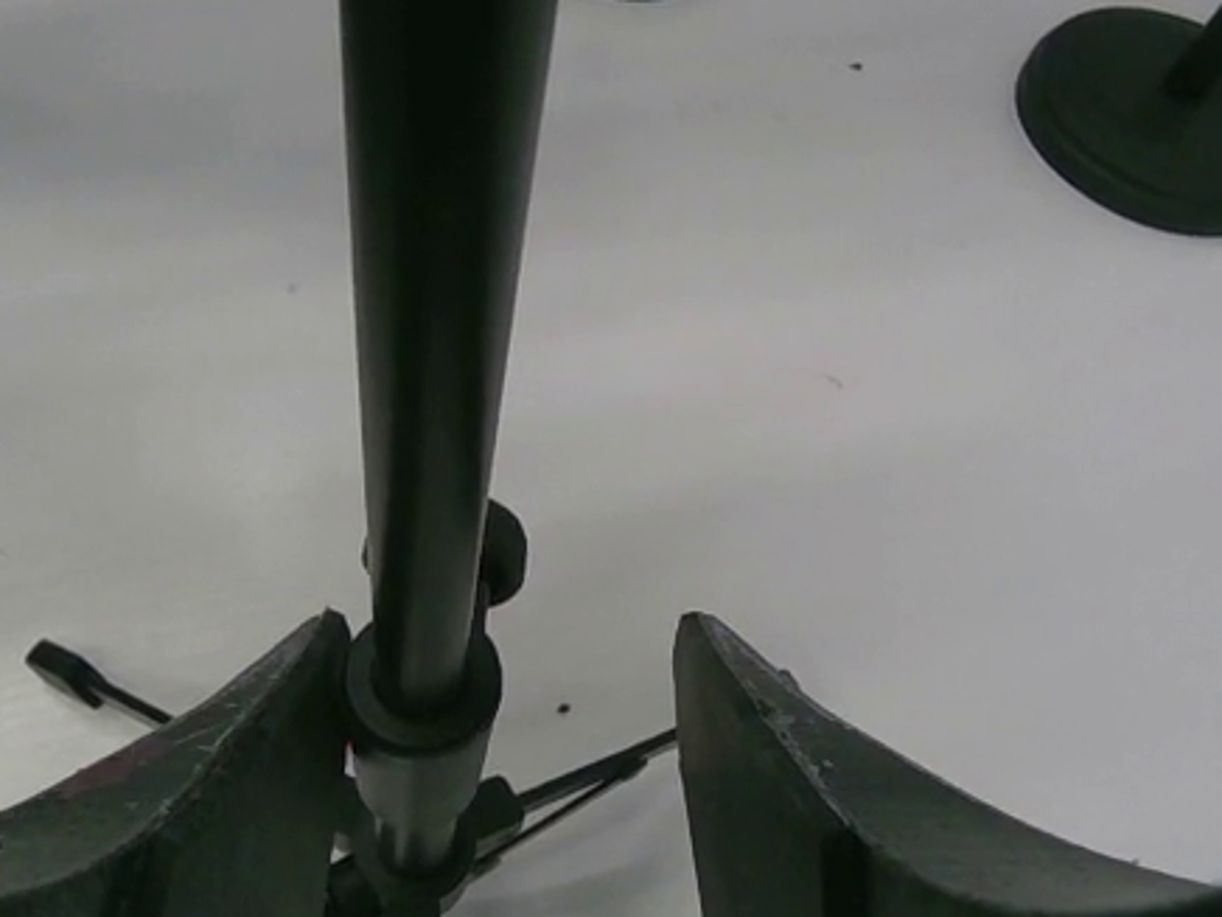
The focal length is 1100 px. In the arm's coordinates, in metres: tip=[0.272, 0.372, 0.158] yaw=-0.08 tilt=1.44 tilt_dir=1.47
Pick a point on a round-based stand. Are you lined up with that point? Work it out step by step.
Round-based stand: at (1206, 164)
Spot straight below the gripper: (449, 882)
Gap right in the picture: about 0.272 m
Gap up in the picture: about 0.260 m
Picture right, in the arm's axes = (cos(yaw), sin(yaw)) = (cos(-0.08), sin(-0.08)) = (0.997, -0.080)
Picture up, in the arm's axes = (-sin(yaw), cos(yaw)) = (0.080, 0.997)
Move = gap right * picture right + gap up * picture up = 0.272 * (0.997, -0.080) + 0.260 * (0.080, 0.997) = (0.292, 0.237) m
New position = tip + move = (0.272, 0.372) + (0.292, 0.237) = (0.564, 0.609) m
Distance to move = sqrt(0.292^2 + 0.237^2) = 0.376 m
Lined up (within 0.02 m)? 0.376 >= 0.02, so no
